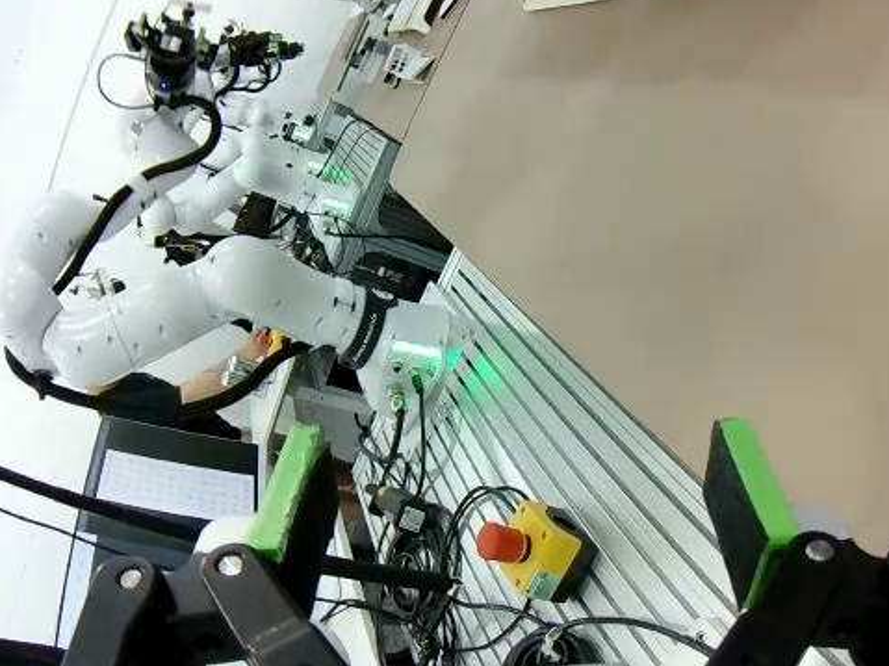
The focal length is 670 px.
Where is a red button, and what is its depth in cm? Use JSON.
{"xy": [496, 542], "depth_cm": 60.0}
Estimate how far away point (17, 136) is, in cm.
399.2
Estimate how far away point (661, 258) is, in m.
0.461
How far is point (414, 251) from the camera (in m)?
2.138
